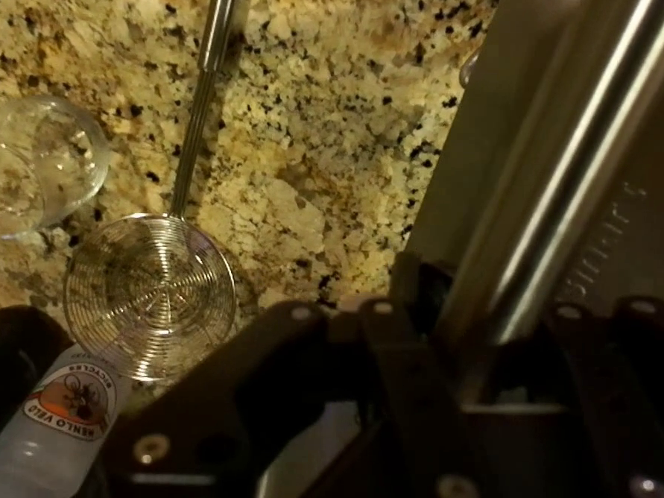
Next: depth of the spot at (410, 51) minus depth of the smooth bar located at (581, 159).
~28.5cm
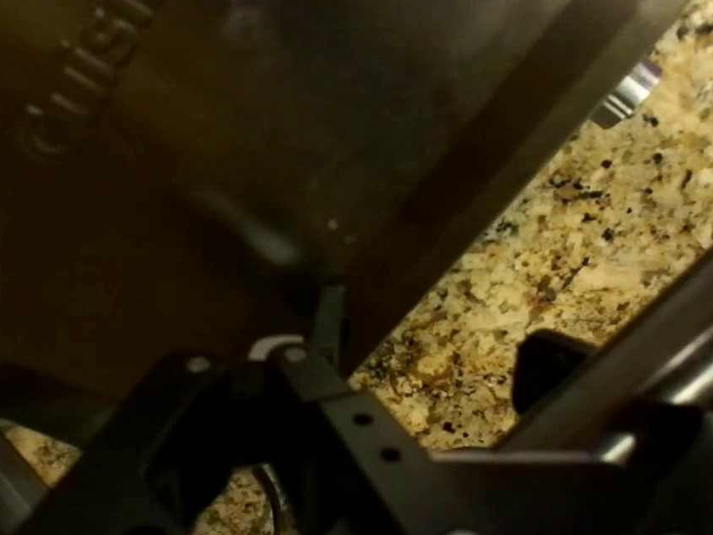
Next: depth of the spot at (155, 332) minus depth of the spot at (538, 448).
~4.1cm
